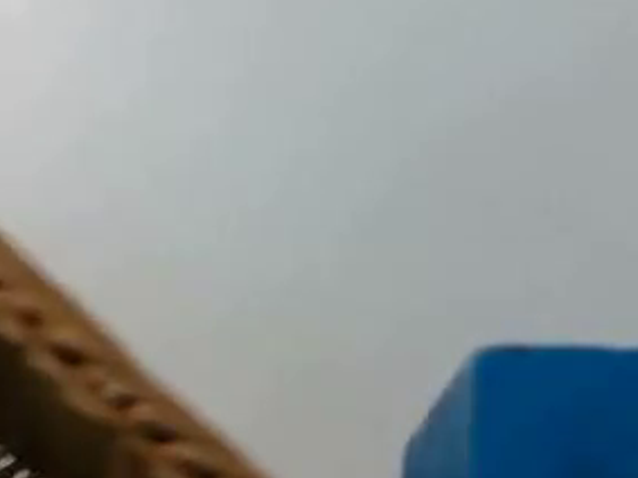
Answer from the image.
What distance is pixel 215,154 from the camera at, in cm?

Roughly 39.2 centimeters

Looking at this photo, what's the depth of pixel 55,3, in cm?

Roughly 41.6 centimeters

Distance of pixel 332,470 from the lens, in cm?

Roughly 35.6 centimeters

